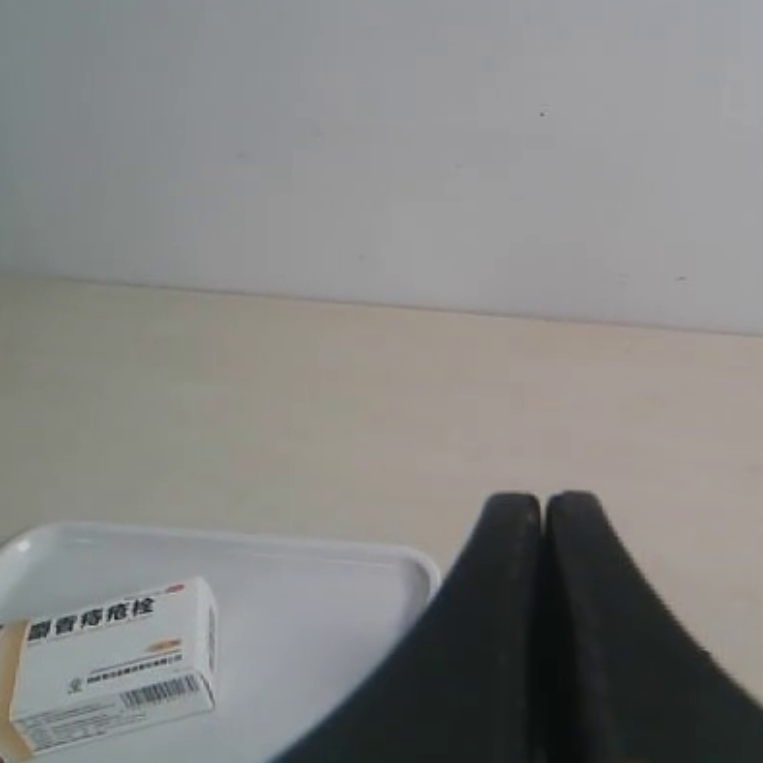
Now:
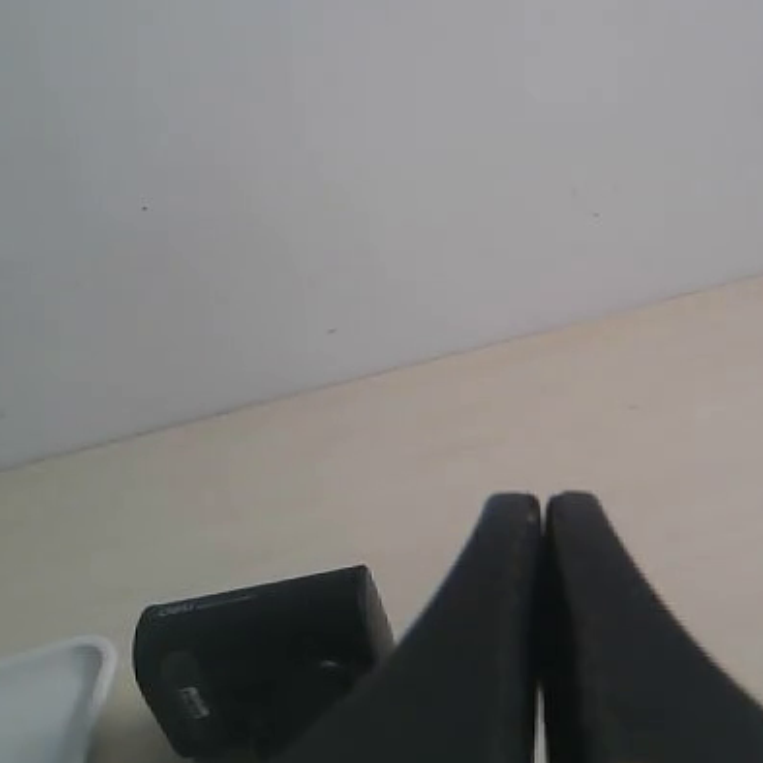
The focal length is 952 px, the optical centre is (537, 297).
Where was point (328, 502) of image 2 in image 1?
[637, 483]
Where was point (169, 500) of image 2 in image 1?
[485, 411]
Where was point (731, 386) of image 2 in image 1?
out of view
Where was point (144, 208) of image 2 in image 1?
[530, 118]
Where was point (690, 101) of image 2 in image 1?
out of view
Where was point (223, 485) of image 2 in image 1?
[537, 414]
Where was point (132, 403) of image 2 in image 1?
[464, 286]
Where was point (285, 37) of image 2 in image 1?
out of view
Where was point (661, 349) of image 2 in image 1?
out of view
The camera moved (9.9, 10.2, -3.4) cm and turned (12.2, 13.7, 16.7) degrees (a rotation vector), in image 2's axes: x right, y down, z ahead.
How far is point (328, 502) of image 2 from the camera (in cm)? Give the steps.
Match in image 1: (637, 483)
Lens distortion: small
Without the rotation = (637, 483) rotated by (-12.2, -13.7, -16.7) degrees = (493, 697)
Parallax in y = 697 - 502 = 195 px
Pixels from centre = 697 - 297 = 400 px
Depth = (focal length * move down - pixels from centre * move ahead) / parallax = (952 * 10.2 - 400 * (-3.4)) / 195 = (9710.4 - (-1360)) / 195 = 11070.4 / 195 = 56.8 cm
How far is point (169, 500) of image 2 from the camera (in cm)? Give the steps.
Match in image 1: (485, 411)
Lens distortion: small
Without the rotation = (485, 411) rotated by (-12.2, -13.7, -16.7) degrees = (313, 679)
Parallax in y = 679 - 500 = 179 px
Pixels from centre = 679 - 297 = 382 px
Depth = (focal length * move down - pixels from centre * move ahead) / parallax = (952 * 10.2 - 382 * (-3.4)) / 179 = (9710.4 - (-1298.8)) / 179 = 11009.2 / 179 = 61.5 cm
